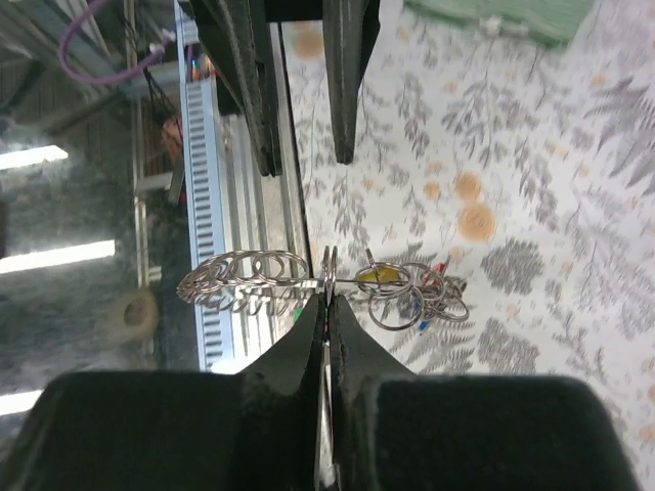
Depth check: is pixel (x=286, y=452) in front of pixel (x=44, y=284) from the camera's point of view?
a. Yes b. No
a
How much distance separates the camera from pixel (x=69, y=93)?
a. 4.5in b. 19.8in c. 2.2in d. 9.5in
b
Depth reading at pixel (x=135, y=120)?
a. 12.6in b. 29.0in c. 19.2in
c
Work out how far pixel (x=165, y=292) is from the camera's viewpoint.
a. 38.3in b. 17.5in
b
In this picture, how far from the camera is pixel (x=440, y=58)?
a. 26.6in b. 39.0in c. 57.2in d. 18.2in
d
